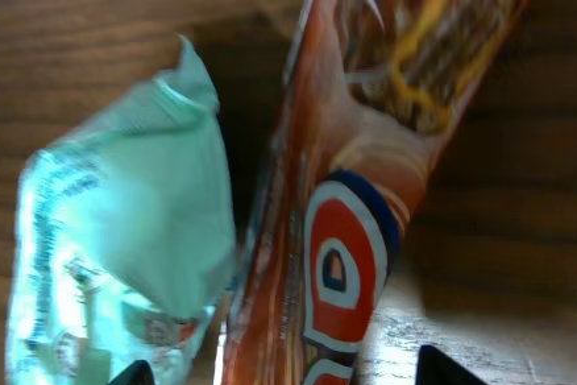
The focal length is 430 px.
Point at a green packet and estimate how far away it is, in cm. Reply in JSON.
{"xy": [124, 252], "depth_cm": 8.0}
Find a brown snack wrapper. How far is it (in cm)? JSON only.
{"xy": [390, 57], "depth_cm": 7.0}
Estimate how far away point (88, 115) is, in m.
0.138
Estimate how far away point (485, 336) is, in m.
0.106
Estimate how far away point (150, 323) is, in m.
0.095
